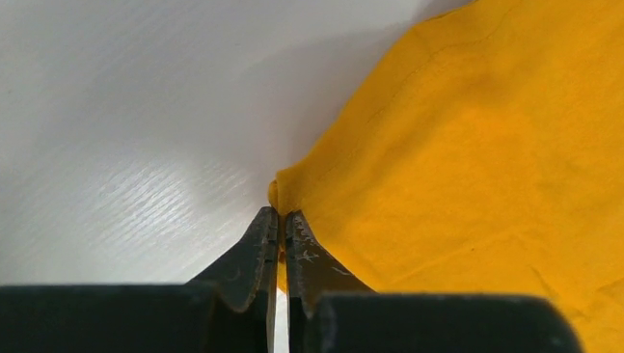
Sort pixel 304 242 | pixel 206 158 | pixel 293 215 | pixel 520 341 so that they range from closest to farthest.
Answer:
1. pixel 520 341
2. pixel 304 242
3. pixel 293 215
4. pixel 206 158

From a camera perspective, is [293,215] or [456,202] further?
[456,202]

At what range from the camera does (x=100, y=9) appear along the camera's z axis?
131mm

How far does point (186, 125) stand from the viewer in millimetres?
152

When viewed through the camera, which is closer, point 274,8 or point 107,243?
point 274,8

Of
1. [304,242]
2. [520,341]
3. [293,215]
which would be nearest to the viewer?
[520,341]

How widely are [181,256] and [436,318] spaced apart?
155 mm

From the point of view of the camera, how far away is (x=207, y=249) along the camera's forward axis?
0.570 feet

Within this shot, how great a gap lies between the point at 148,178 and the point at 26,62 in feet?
0.187

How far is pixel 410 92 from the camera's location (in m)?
0.159

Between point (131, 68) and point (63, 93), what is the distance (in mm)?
25

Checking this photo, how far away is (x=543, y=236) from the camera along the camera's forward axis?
192 millimetres

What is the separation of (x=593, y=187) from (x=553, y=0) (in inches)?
3.33

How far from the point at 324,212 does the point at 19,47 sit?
0.404ft

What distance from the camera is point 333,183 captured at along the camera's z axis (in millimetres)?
166

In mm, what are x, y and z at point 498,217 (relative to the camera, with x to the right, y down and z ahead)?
(80, 18, 184)

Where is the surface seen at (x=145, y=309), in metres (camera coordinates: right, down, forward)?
(-0.014, 0.011, 0.033)

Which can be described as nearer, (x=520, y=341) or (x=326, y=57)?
(x=520, y=341)

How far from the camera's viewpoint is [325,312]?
0.116ft

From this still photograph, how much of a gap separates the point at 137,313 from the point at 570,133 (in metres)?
0.190

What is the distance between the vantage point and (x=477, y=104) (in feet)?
0.533

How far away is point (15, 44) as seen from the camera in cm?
12.9

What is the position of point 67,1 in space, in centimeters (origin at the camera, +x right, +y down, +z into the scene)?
(-8.0, -5.7, 12.8)
